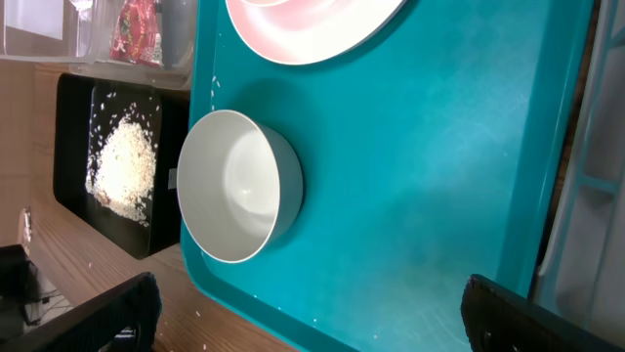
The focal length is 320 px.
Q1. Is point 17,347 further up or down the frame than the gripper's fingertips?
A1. Point 17,347 is further down in the frame.

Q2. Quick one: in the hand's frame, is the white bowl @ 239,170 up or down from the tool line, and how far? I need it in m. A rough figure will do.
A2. Move 0.05 metres down.

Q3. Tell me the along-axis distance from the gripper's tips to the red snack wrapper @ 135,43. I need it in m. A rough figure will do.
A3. 0.31 metres more.

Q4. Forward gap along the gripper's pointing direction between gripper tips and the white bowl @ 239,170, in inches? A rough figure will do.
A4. Estimated 8 inches.

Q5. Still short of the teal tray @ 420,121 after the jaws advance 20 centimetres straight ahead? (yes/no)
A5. No

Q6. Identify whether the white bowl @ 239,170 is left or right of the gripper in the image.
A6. Left, no doubt.

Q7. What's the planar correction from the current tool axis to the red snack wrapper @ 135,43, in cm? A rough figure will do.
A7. You'd move 20 centimetres left and 6 centimetres up.

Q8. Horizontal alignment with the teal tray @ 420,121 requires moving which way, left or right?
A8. Should be right.

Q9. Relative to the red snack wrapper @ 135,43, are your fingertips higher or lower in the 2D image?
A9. The fingertips are lower in the 2D image.

